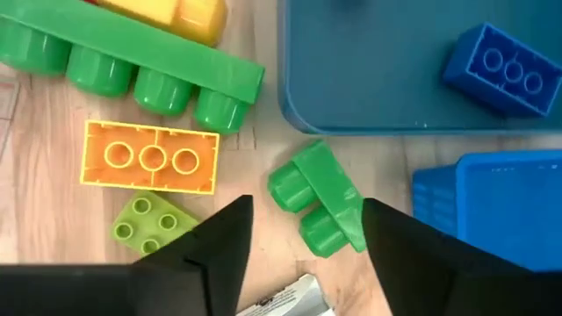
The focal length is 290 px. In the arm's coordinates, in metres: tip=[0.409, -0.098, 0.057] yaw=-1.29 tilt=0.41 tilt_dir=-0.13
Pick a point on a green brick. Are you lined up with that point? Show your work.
Green brick: pixel (151, 223)
Spot straight below the gripper: (286, 195)
Offset right in the image ~ -0.072 m
Offset up in the image ~ -0.017 m
Image right, in the arm's axes = (cos(yaw), sin(yaw)) = (cos(-1.29), sin(-1.29)) = (0.277, -0.961)
Image up, in the arm's axes = (-sin(yaw), cos(yaw)) = (0.961, 0.277)
Move = offset right * image right + offset up * image up = -0.072 * (0.277, -0.961) + (-0.017) * (0.961, 0.277) = (-0.036, 0.064) m
Target = tip + move = (0.409, -0.098) + (-0.036, 0.064) = (0.373, -0.034) m
Length of the move = sqrt((-0.036)**2 + 0.064**2) = 0.073 m
Lined up (within 0.02 m)? 0.073 >= 0.02, so no
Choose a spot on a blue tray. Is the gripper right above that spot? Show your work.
Blue tray: pixel (365, 48)
Spot straight below the gripper: (286, 195)
Offset right in the image ~ 0.055 m
Offset up in the image ~ 0.090 m
Image right, in the arm's axes = (cos(yaw), sin(yaw)) = (cos(-1.29), sin(-1.29)) = (0.277, -0.961)
Image up, in the arm's axes = (-sin(yaw), cos(yaw)) = (0.961, 0.277)
Move = offset right * image right + offset up * image up = 0.055 * (0.277, -0.961) + 0.090 * (0.961, 0.277) = (0.102, -0.028) m
Target = tip + move = (0.409, -0.098) + (0.102, -0.028) = (0.511, -0.126) m
Length of the move = sqrt(0.102**2 + (-0.028)**2) = 0.106 m
Lined up (within 0.02 m)? 0.106 >= 0.02, so no
